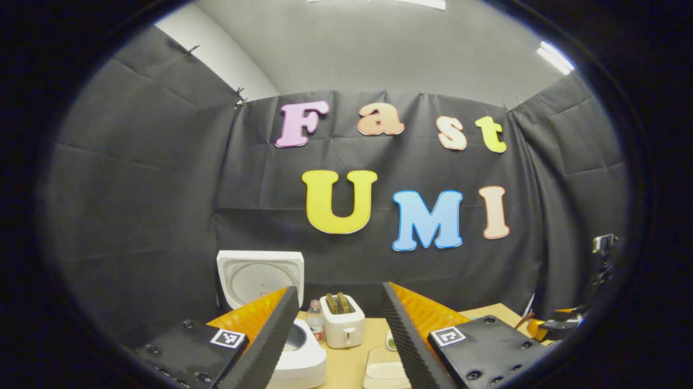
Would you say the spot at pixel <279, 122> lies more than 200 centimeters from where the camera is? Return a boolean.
False
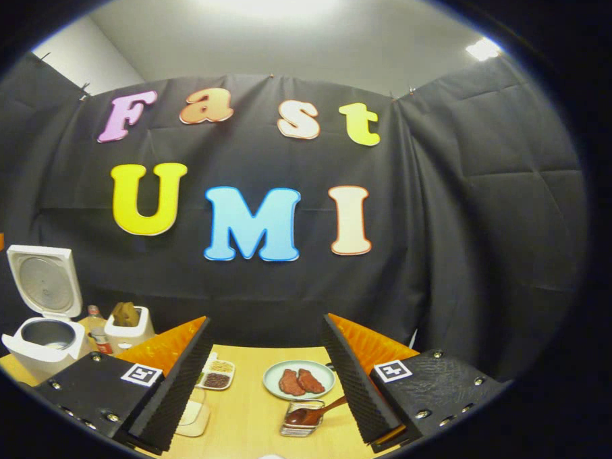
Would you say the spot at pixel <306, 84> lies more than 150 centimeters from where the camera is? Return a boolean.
False
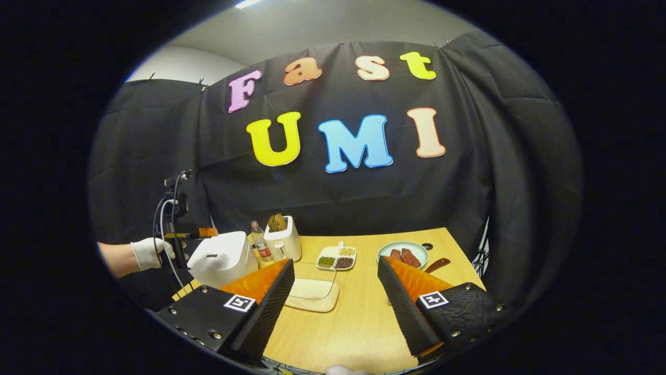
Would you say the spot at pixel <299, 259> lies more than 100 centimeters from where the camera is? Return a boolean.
False
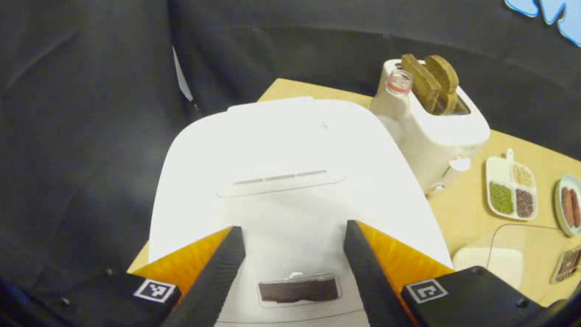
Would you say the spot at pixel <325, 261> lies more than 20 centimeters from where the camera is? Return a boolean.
False
